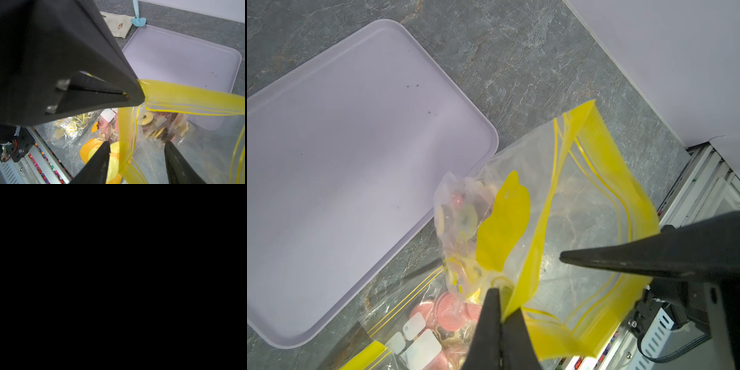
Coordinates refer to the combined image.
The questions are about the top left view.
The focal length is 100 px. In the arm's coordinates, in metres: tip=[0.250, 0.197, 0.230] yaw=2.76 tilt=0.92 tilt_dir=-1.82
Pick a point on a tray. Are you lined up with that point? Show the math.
Tray: pixel (179, 63)
Going straight down, the gripper lands at: (149, 144)
Offset right in the image ≈ 0.117 m
Offset up in the image ≈ 0.239 m
Image right, in the arm's axes = (cos(yaw), sin(yaw)) = (cos(2.76), sin(2.76)) = (-0.928, 0.372)
Image up, in the arm's axes = (-sin(yaw), cos(yaw)) = (-0.372, -0.928)
Move = offset right · image right + offset up · image up = 0.117 · (-0.928, 0.372) + 0.239 · (-0.372, -0.928) = (-0.197, -0.178) m
Goal = tip + move = (0.250, 0.197) + (-0.197, -0.178) = (0.053, 0.019) m
Length of the move = √((-0.197)² + (-0.178)²) = 0.266 m
Lined up (within 0.02 m)? 0.266 ≥ 0.02, so no
